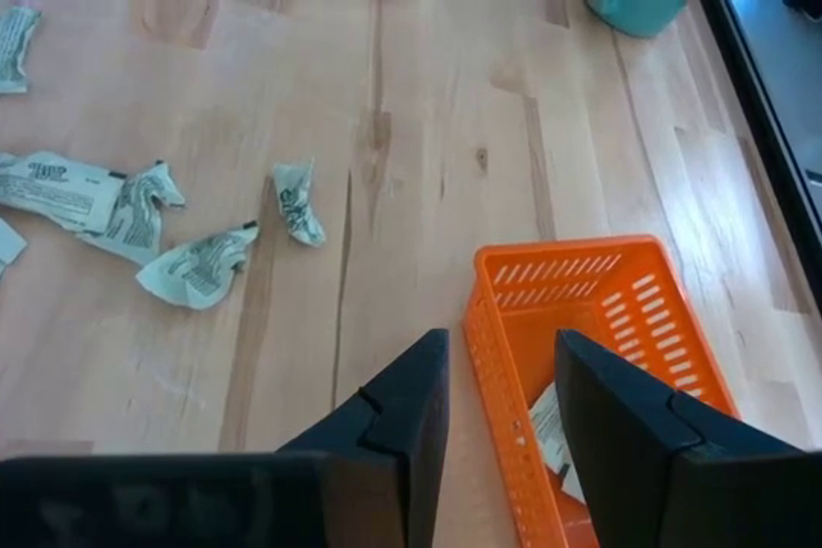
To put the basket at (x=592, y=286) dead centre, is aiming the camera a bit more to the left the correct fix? No.
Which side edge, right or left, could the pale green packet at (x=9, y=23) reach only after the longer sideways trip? Right.
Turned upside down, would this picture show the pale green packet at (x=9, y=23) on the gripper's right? Yes.
